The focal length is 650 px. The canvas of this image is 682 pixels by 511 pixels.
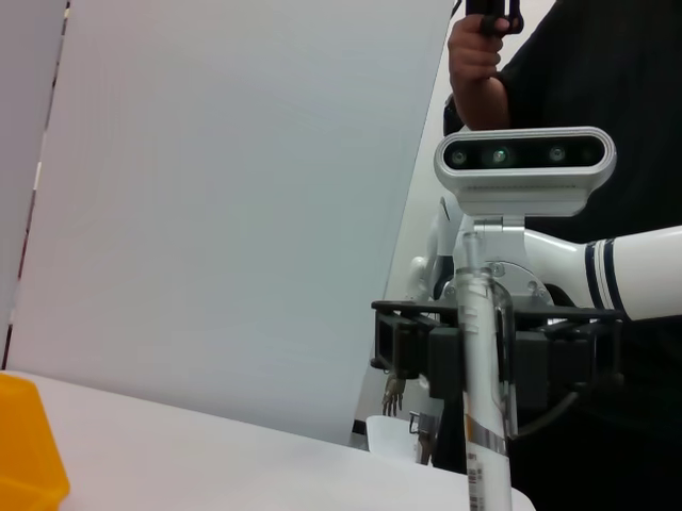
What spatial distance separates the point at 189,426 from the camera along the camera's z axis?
0.685 metres

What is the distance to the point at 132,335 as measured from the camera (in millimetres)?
742

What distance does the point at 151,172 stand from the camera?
71.4 cm

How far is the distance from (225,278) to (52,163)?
0.224m

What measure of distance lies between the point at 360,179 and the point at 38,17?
1.161 ft

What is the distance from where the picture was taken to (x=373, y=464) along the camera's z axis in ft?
2.271

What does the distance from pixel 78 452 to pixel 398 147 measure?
17.21 inches

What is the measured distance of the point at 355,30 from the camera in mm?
691

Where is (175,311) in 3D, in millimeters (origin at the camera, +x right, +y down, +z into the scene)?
(-179, 60, 738)

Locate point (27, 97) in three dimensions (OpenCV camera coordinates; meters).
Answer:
(-0.305, -0.161, 0.653)

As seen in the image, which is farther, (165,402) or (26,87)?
(165,402)

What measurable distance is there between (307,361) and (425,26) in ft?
1.283

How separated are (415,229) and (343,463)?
1.872m

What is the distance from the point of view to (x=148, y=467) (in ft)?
1.900

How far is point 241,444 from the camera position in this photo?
0.667 meters

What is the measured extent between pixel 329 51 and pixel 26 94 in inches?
12.15

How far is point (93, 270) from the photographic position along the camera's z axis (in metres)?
0.731

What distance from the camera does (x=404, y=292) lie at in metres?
2.486

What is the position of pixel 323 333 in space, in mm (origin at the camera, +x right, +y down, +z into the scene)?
(-12, 87, 740)
